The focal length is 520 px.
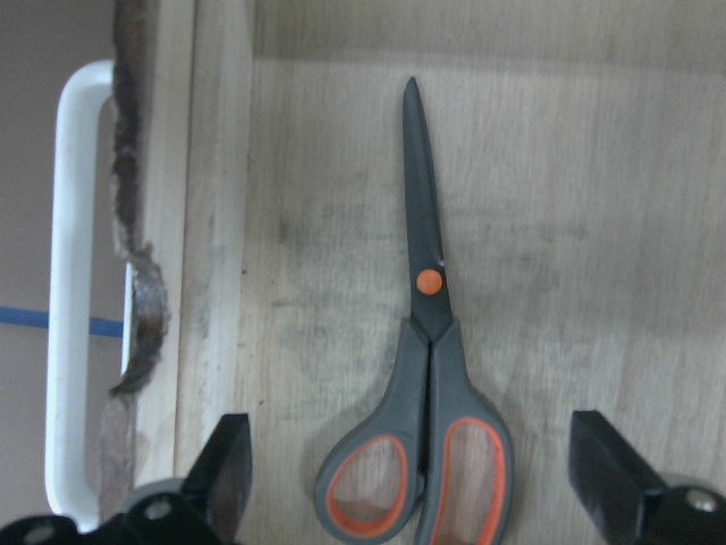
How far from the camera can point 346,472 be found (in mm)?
214

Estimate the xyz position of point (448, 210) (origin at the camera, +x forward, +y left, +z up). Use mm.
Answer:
(209, -32, 24)

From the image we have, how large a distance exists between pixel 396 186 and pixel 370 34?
6.0 centimetres

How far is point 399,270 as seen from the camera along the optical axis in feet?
0.693

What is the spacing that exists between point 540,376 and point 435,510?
67 mm

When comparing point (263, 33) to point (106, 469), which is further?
point (263, 33)

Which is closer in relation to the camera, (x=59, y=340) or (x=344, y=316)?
(x=59, y=340)

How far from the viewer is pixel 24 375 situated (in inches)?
12.34

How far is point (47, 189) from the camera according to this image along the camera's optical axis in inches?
12.17

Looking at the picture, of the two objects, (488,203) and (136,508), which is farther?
(488,203)

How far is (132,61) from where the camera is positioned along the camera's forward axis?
0.474ft

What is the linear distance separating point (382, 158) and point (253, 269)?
69 millimetres

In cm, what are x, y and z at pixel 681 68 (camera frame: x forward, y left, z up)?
(20.3, -12.2, 7.9)

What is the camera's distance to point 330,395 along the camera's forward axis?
0.214 metres

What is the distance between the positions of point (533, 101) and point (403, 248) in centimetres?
7.7

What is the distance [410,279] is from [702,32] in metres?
0.149

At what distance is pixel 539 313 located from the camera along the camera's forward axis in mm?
210

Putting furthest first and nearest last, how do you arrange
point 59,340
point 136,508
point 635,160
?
point 635,160, point 59,340, point 136,508

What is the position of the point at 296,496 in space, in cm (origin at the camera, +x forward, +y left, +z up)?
(21.6, 2.9, -9.3)

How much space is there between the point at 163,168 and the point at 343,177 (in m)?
0.073

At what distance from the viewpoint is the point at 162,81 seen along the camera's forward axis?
153 millimetres

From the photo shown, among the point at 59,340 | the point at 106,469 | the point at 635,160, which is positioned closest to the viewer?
the point at 106,469

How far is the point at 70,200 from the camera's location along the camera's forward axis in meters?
0.179
